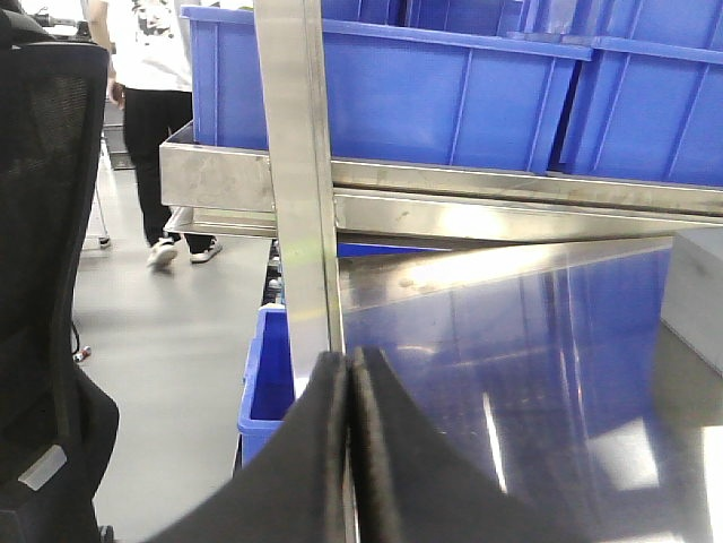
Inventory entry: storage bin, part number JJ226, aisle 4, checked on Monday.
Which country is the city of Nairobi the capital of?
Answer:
Nairobi is the capital of Kenya.
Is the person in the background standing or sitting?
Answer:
Standing
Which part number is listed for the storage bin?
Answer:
The storage bin's part number is JJ226.
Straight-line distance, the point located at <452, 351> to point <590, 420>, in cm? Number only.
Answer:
11.0
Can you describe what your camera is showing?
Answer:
A shiny metal work surface with a metal post beside it, large blue bins on a metal ledge behind, a black mesh chair at the left, and a person in dark trousers in the background.
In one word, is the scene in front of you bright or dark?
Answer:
Bright
